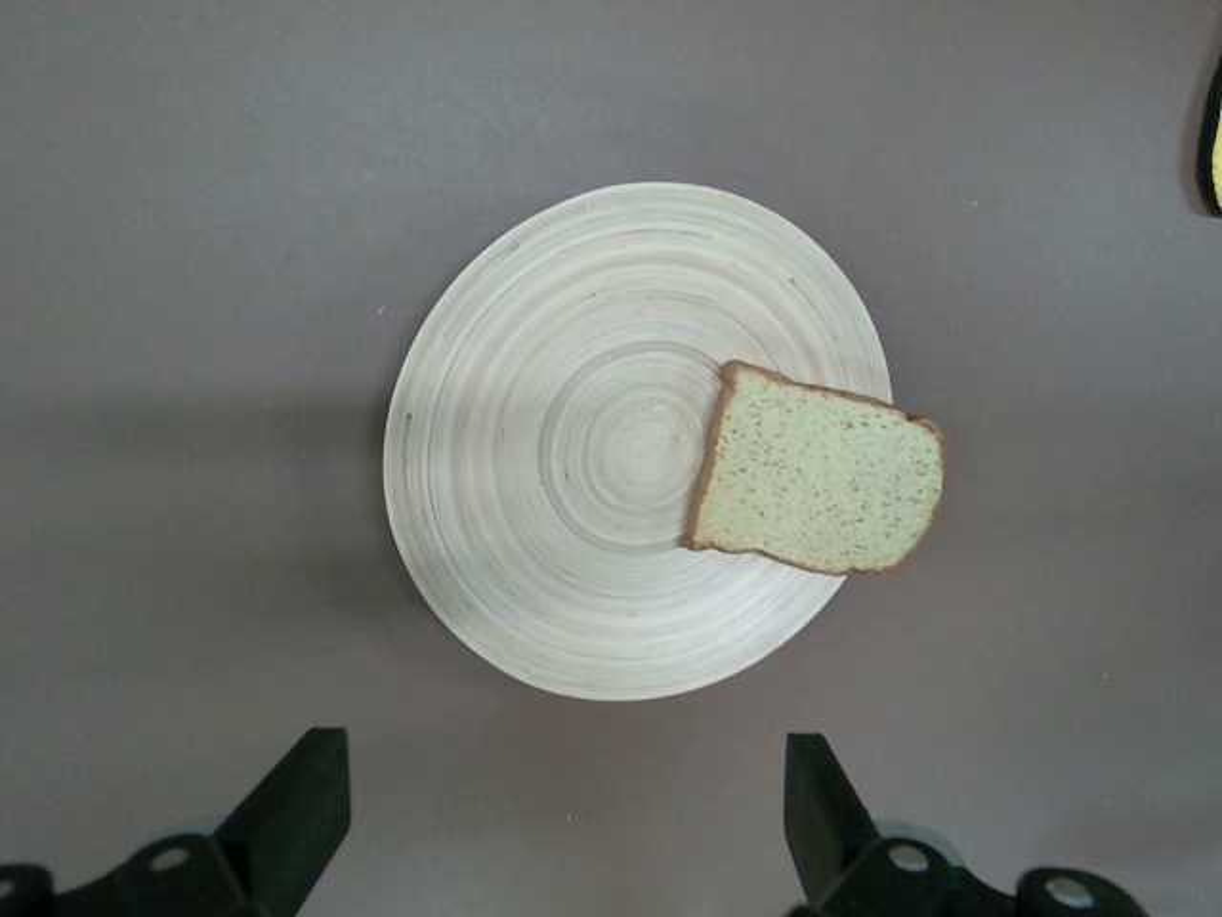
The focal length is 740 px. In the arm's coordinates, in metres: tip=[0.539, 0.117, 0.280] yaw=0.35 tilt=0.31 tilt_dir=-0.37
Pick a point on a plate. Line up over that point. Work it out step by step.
Plate: at (592, 516)
Going straight down, the gripper lands at: (484, 447)
Error right in the picture: about 0.062 m
Error up in the picture: about -0.051 m
Picture right, in the arm's axes = (cos(yaw), sin(yaw)) = (cos(0.35), sin(0.35)) = (0.939, 0.343)
Picture up, in the arm's axes = (-sin(yaw), cos(yaw)) = (-0.343, 0.939)
Move = error right * picture right + error up * picture up = 0.062 * (0.939, 0.343) + (-0.051) * (-0.343, 0.939) = (0.076, -0.027) m
Target = tip + move = (0.539, 0.117) + (0.076, -0.027) = (0.615, 0.090) m
Distance to move = sqrt(0.076^2 + (-0.027)^2) = 0.081 m
Lined up to begin with (within 0.02 m)? 0.081 >= 0.02, so no
